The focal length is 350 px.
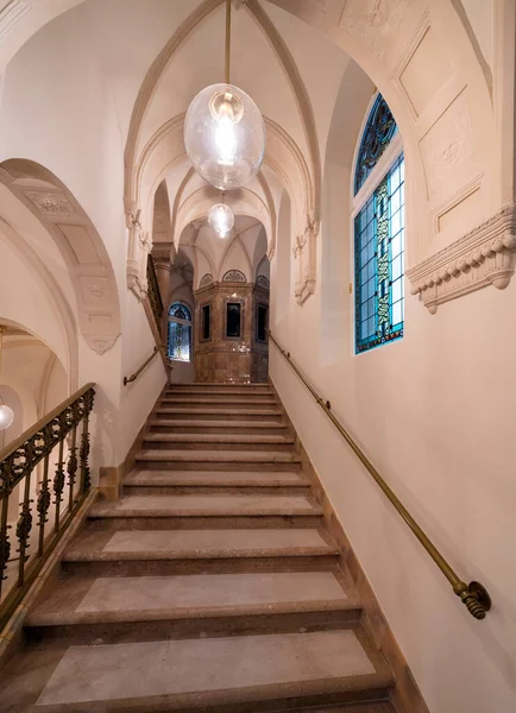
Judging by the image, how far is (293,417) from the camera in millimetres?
4133

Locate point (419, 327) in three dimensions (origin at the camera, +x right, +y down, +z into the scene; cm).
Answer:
(77, -14, 165)

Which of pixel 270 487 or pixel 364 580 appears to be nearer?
pixel 364 580

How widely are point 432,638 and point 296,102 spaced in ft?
13.3

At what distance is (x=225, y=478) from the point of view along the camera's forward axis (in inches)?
126

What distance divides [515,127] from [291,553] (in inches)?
98.1

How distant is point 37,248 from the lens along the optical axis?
298cm

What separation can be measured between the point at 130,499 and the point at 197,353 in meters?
6.97

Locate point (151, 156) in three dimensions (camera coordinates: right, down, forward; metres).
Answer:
(-1.13, -2.14, 3.68)

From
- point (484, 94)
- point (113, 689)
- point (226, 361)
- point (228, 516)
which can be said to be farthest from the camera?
point (226, 361)

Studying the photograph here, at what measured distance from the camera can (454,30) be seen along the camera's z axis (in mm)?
1251

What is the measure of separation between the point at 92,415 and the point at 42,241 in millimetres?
1523

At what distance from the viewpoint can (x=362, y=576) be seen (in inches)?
83.4

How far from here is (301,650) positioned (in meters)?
1.82

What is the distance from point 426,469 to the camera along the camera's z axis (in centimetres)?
155

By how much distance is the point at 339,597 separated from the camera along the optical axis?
206 centimetres

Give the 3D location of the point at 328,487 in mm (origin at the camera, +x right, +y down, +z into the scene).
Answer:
(574, 1066, 2801)

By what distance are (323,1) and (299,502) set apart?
10.6ft

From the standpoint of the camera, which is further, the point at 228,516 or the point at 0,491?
the point at 228,516

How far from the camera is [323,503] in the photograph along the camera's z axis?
2.83 meters

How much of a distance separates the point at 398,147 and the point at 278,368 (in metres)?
3.35

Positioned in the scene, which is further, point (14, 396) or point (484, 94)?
point (14, 396)

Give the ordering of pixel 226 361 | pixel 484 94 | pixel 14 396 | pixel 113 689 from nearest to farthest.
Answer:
pixel 484 94, pixel 113 689, pixel 14 396, pixel 226 361
